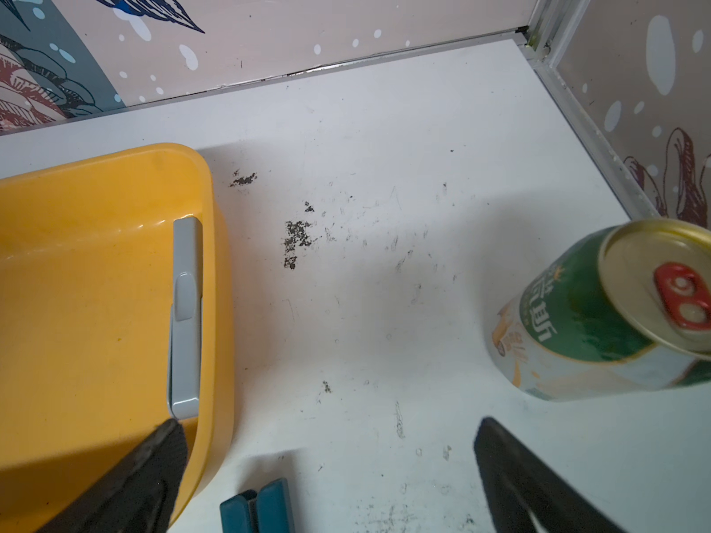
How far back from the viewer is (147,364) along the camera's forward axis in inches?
8.76

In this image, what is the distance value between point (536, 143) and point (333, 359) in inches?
10.81

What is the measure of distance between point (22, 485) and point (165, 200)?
0.722 feet

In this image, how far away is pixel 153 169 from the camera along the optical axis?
23.7 cm

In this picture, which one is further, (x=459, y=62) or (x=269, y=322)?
(x=459, y=62)

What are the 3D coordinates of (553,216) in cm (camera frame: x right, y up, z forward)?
(16.8, 4.0, 27.3)

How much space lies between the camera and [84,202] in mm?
244

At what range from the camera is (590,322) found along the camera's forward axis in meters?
0.131

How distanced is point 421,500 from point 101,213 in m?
0.335

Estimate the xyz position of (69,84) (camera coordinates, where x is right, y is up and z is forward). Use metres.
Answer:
(-0.374, 0.222, 0.355)

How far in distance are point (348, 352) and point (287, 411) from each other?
58 mm

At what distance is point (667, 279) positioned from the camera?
0.410 feet

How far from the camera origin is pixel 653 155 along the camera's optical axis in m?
0.315

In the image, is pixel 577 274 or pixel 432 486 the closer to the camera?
pixel 577 274

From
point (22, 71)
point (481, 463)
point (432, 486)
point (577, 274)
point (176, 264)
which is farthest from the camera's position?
point (22, 71)

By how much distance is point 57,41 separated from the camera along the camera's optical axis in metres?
0.320

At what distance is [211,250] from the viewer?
18.5cm
